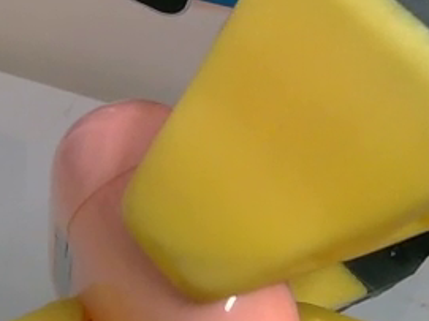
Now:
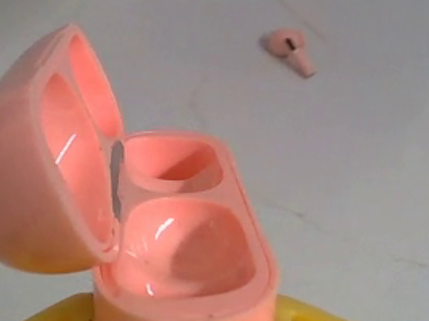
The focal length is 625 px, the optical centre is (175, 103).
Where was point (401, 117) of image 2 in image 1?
out of view
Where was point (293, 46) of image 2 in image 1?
out of view
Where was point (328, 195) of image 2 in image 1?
out of view
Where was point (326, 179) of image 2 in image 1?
out of view
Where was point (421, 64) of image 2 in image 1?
out of view
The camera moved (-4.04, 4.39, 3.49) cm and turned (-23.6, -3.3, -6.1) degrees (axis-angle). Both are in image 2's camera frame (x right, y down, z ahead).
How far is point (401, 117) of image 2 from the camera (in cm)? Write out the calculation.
In image 1: out of view, so can't triangulate
Estimated depth ≈ 33.8 cm
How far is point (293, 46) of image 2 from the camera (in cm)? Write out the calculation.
In image 1: out of view, so can't triangulate
Estimated depth ≈ 34.3 cm
